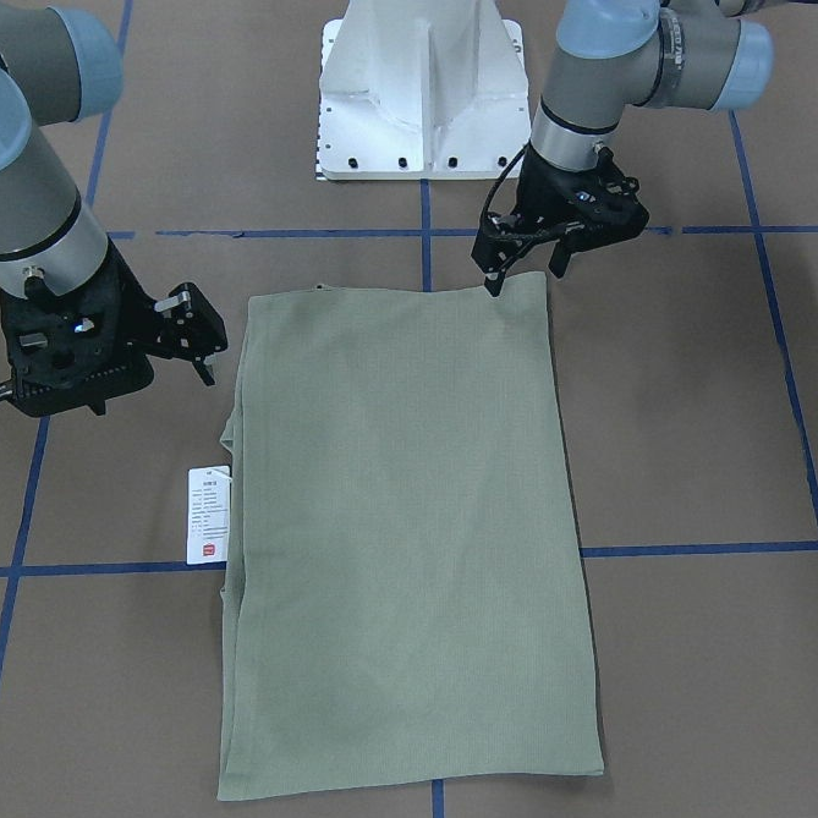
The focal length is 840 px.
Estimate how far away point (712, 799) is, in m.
0.753
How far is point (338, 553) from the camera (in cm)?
82.3
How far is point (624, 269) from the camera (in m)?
0.988
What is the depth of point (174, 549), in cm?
82.2
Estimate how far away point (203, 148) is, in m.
1.034
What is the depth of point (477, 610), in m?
0.806
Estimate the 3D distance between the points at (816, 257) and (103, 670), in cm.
89.5
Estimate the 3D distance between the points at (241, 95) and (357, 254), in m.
0.292
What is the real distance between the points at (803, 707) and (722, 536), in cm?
17.6
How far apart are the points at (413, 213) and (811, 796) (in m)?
0.748
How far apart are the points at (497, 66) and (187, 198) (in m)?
0.405
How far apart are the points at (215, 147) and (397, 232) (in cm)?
25.7
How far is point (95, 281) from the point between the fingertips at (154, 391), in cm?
17.8
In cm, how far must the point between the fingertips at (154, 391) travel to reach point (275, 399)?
18.4
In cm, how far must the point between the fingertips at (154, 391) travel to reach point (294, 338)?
22.7
